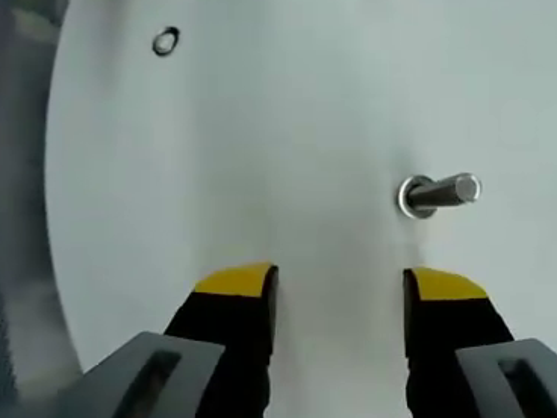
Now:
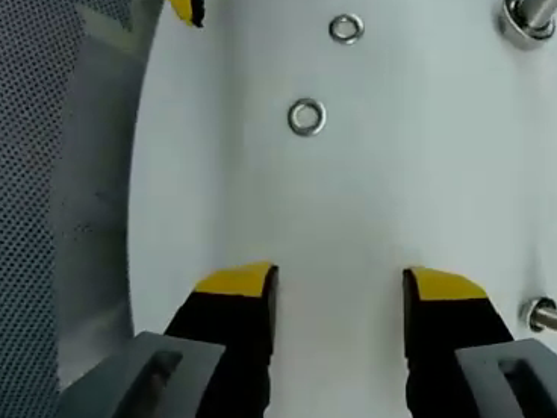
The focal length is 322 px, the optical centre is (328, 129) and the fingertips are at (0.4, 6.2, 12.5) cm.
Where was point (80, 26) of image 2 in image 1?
[15, 26]
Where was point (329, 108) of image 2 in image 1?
[184, 32]
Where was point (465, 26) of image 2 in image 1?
out of view
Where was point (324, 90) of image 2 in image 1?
[182, 20]
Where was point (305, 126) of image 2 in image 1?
[166, 48]
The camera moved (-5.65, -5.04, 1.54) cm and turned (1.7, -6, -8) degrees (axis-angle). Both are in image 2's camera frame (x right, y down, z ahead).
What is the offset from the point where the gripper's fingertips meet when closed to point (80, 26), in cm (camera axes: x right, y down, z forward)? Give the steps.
Same point in image 1: (15, 26)
Lens distortion: too large to triangulate
Depth: about 16.9 cm
Right of the camera: about -17.5 cm
Down from the camera: about -7.3 cm
From the fingertips = (right, down, depth) - fingertips = (-17.5, -7.3, 16.9) - (0.4, 6.2, 12.5) = (-17.9, -13.5, 4.4) cm
Between the fingers? no
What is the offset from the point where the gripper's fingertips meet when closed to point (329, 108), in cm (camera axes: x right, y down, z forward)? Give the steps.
Same point in image 1: (184, 32)
Lens distortion: too large to triangulate
Depth: about 15.9 cm
Right of the camera = (x - centre x) * depth / focal length = (329 - 328) * 15.9 / 322 = 0.0 cm
Down from the camera = (y - centre y) * depth / focal length = (108 - 129) * 15.9 / 322 = -1.0 cm
From the fingertips = (right, down, depth) - fingertips = (0.0, -1.0, 15.9) - (0.4, 6.2, 12.5) = (-0.4, -7.2, 3.4) cm
Between the fingers? no
